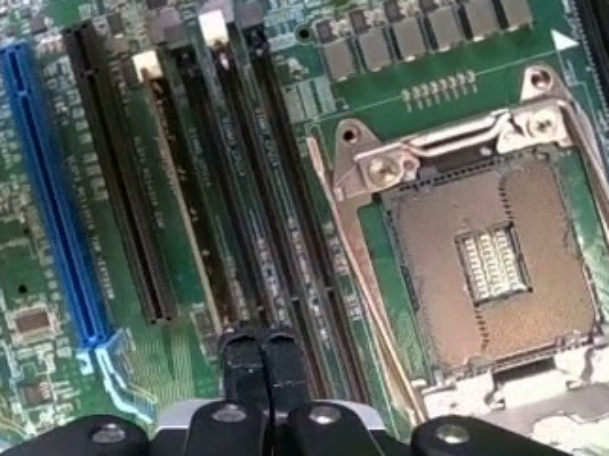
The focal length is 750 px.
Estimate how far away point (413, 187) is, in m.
0.212
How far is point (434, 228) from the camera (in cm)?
21.2
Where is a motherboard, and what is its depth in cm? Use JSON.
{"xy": [398, 81], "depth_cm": 21.6}
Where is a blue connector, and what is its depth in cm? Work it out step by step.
Pixel: (17, 59)
Edge pixels: (11, 44), (98, 345)
Apparent span = √((98 − 11)² + (345 − 44)²) = 313 px
Real span ≈ 9.0 cm
Depth = focal length × real span / apparent span = 750 × 9.0 / 313 = 21.6 cm
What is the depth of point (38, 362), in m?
0.223
